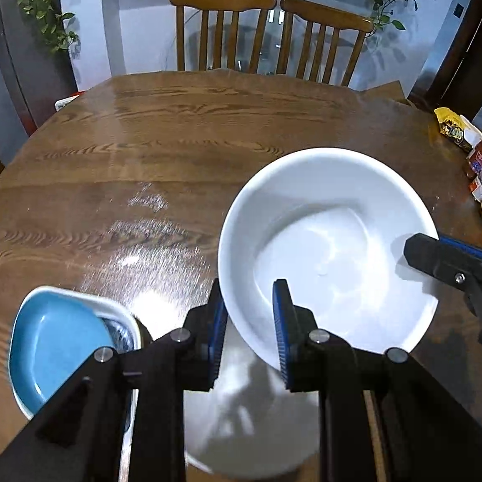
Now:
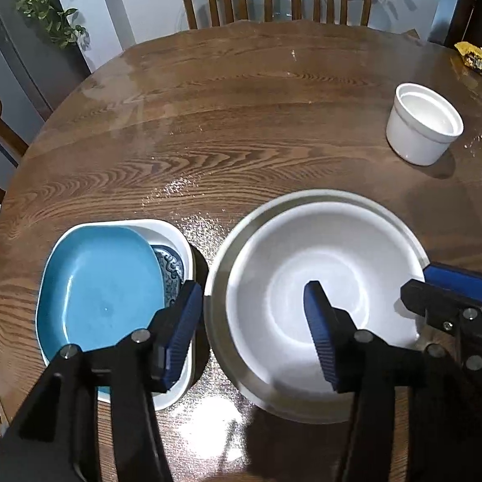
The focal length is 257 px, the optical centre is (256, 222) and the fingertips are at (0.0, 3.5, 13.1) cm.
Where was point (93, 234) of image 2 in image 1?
[56, 299]
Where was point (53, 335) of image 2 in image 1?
[24, 382]
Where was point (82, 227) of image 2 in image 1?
[46, 290]
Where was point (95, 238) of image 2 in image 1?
[58, 303]
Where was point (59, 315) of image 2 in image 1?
[28, 366]
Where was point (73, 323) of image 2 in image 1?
[41, 373]
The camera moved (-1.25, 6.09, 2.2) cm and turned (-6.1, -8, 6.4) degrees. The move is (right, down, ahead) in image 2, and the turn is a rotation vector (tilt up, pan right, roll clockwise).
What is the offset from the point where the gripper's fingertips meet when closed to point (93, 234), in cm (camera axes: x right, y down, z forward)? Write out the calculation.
Match in image 1: (56, 299)
Lens distortion: too large to triangulate
Depth: about 18.6 cm
Right of the camera: about -13.8 cm
Down from the camera: about 1.1 cm
From the fingertips = (right, down, depth) - fingertips = (-13.8, 1.1, 18.6) - (0.0, 3.5, 13.1) = (-13.8, -2.4, 5.5) cm
Is that point where the fingertips would close? no
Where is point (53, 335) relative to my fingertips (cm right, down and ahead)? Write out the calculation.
Match in image 1: (24, 382)
Lens distortion: too large to triangulate
Depth: about 14.9 cm
Right of the camera: about -17.1 cm
Down from the camera: about 9.6 cm
From the fingertips = (right, down, depth) - fingertips = (-17.1, 9.6, 14.9) - (0.0, 3.5, 13.1) = (-17.1, 6.1, 1.8) cm
Is that point where the fingertips would close? no
